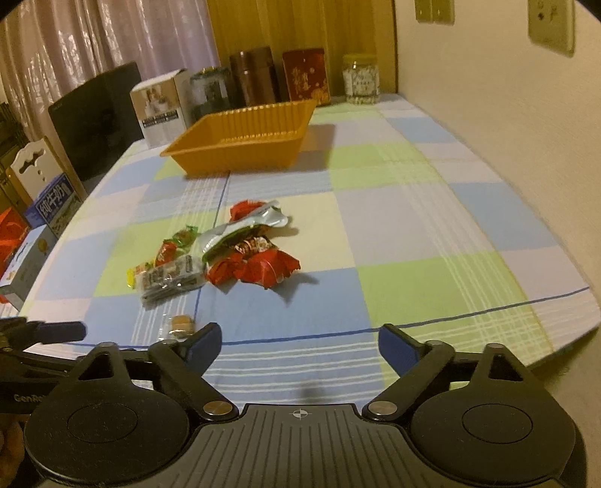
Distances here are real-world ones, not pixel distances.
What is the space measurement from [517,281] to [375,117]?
0.50 meters

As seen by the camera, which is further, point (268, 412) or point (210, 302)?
point (210, 302)

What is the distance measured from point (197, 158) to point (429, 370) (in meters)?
0.49

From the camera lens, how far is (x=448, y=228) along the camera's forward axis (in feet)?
1.03

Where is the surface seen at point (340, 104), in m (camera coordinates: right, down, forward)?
(0.108, -0.422, 0.683)

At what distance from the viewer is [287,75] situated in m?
0.61

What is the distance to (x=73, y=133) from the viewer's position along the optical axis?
729 mm

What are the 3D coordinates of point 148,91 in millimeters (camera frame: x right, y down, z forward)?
(-387, -426, 547)

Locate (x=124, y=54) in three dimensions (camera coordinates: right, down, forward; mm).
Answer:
(-1054, -1217, 1089)

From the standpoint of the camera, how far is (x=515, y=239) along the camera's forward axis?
28.3 centimetres

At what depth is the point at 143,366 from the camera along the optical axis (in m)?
0.08

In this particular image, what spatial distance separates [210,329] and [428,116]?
70.5 centimetres

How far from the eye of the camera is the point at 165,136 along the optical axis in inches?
25.56

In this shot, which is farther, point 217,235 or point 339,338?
point 217,235

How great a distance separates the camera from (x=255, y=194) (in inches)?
16.51

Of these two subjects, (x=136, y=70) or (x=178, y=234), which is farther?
(x=136, y=70)

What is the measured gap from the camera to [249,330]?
25.6 cm

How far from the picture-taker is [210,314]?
0.28 meters

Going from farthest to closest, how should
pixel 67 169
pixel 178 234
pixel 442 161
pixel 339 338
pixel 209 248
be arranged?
pixel 67 169 → pixel 442 161 → pixel 178 234 → pixel 209 248 → pixel 339 338

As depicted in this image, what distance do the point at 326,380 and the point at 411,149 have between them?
1.415ft

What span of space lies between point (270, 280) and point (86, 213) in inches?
20.08

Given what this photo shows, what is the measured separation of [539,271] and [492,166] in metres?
0.25

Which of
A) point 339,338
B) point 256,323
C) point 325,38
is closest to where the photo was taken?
point 339,338
